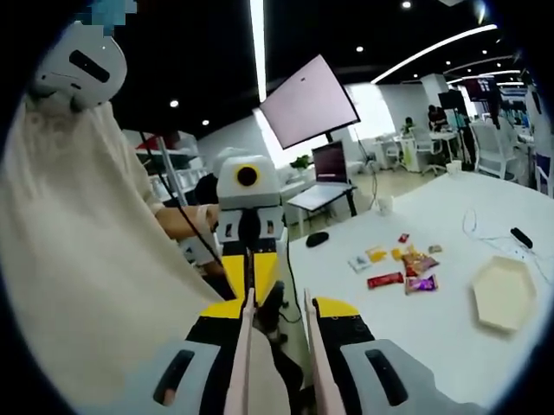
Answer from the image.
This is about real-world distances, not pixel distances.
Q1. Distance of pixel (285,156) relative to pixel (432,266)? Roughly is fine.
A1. 15 feet

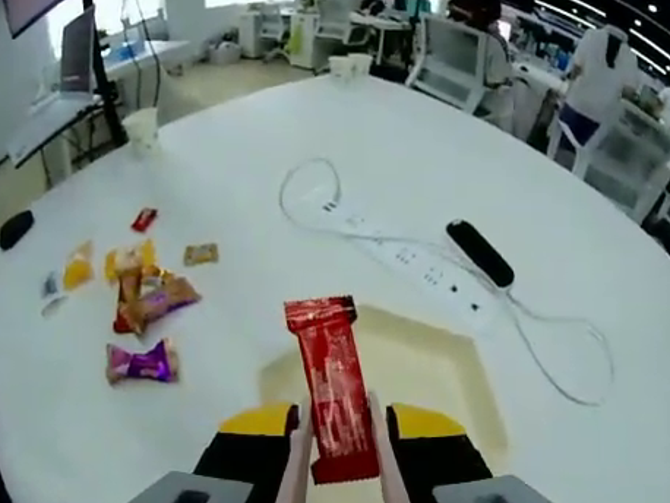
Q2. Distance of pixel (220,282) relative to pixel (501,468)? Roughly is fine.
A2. 1 foot

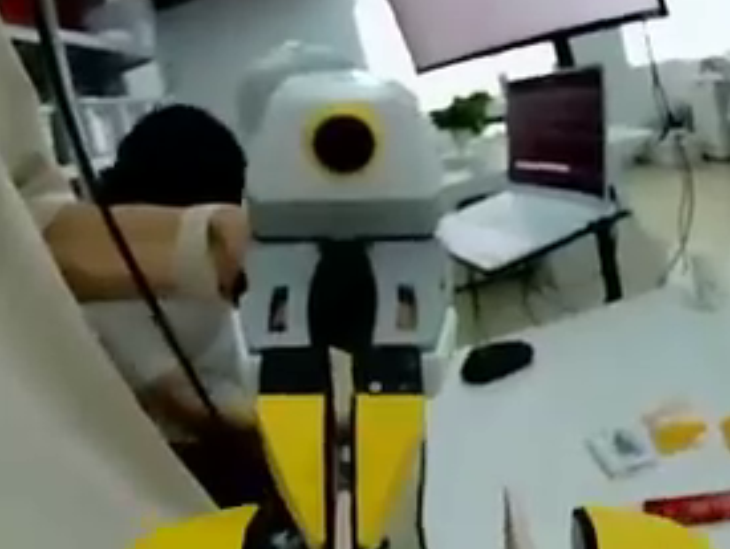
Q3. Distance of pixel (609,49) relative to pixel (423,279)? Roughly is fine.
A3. 17 feet

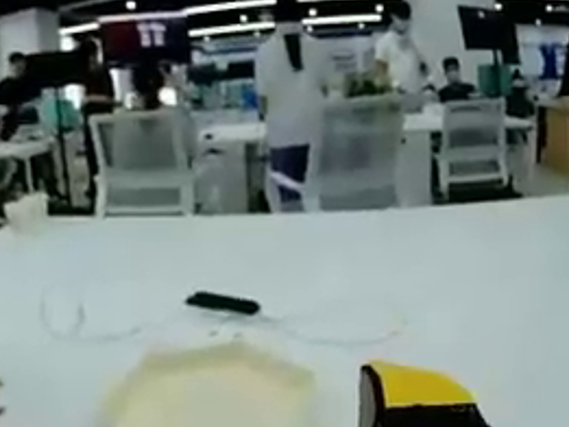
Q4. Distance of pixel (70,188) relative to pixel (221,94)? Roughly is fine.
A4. 6 feet

